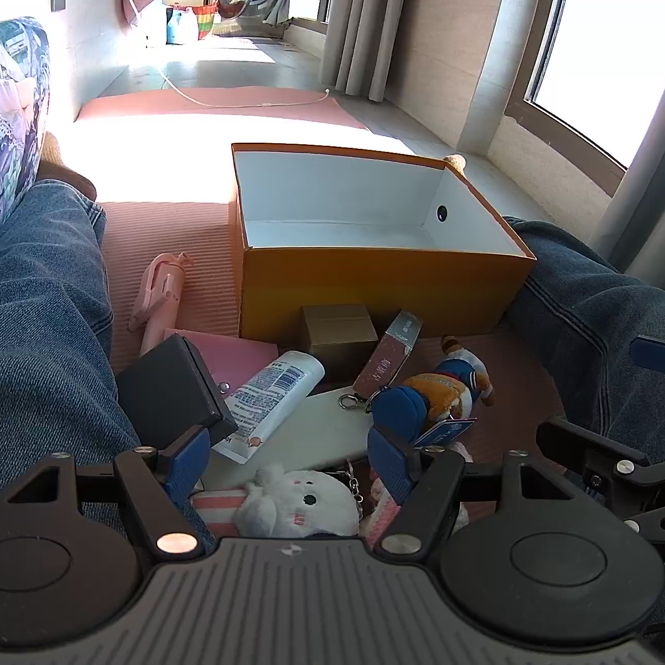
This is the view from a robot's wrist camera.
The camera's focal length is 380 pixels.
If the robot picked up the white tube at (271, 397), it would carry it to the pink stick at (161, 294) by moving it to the left in the frame.
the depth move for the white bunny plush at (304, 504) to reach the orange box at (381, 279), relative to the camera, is farther
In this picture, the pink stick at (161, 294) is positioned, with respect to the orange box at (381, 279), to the left.
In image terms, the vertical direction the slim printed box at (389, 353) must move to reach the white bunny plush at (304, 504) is down.
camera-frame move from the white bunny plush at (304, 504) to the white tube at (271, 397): 2.2cm left, 5.6cm up and 6.4cm forward
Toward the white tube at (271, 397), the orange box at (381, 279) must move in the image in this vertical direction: down.
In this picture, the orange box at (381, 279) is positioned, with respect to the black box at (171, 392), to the right.
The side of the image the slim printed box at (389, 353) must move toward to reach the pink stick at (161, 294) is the left.
